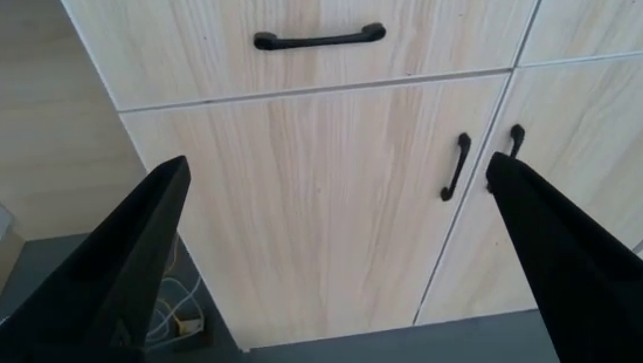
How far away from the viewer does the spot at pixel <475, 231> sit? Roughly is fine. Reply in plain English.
The estimated depth of the spot at pixel <475, 231> from the camera is 30 inches.
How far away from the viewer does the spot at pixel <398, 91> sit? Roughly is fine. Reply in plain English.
The estimated depth of the spot at pixel <398, 91> from the camera is 18 inches.
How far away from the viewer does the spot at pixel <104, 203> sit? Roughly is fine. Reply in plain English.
The estimated depth of the spot at pixel <104, 203> from the camera is 51 inches.
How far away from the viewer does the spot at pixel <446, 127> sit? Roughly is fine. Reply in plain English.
The estimated depth of the spot at pixel <446, 127> from the camera is 21 inches.
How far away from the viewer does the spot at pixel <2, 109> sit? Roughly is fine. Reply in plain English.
The estimated depth of the spot at pixel <2, 109> from the camera is 37 inches.
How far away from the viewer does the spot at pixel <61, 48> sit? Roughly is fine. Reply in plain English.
The estimated depth of the spot at pixel <61, 48> from the camera is 33 inches.
